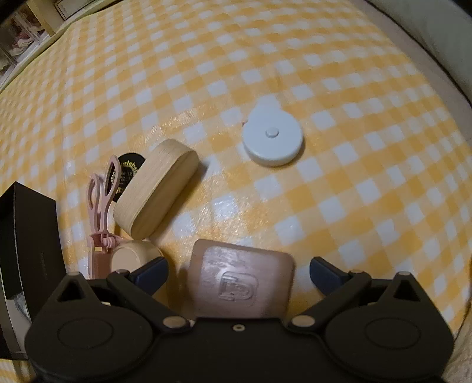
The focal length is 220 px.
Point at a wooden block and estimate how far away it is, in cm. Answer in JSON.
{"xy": [168, 169], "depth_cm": 15.5}
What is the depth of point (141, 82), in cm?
21.7
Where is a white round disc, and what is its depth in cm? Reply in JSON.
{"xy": [273, 136], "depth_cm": 17.5}
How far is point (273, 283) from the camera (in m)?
0.143
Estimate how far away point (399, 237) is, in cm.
15.7
